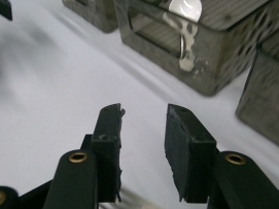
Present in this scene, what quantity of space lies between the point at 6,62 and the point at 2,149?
0.154 m

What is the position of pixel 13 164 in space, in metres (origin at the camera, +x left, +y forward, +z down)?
(0.121, 0.205, 0.057)

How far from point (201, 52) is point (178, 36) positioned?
26 millimetres

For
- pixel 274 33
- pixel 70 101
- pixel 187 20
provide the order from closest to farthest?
pixel 274 33 → pixel 187 20 → pixel 70 101

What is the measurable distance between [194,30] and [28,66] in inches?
9.03

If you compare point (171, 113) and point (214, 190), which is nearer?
point (214, 190)

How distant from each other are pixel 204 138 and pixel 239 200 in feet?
0.075

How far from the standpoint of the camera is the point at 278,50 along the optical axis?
189 mm

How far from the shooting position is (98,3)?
11.34 inches

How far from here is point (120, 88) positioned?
0.250 m

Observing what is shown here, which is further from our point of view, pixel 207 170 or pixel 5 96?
pixel 5 96

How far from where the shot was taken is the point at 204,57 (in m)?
0.198

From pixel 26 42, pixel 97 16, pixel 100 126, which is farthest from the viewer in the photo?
pixel 26 42

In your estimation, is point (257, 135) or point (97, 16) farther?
point (97, 16)

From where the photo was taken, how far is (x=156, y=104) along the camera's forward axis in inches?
9.02

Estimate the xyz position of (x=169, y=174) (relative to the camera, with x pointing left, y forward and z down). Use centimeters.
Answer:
(-2.4, 18.3, 5.6)

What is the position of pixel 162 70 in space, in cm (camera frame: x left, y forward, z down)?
(-2.5, 25.8, -3.9)

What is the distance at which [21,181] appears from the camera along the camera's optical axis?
0.193m

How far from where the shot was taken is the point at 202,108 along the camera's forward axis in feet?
0.720

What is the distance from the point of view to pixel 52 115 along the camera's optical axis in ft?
0.777

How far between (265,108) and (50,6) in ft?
1.288

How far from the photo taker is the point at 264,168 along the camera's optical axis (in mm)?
178

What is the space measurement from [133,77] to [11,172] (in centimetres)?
15.8
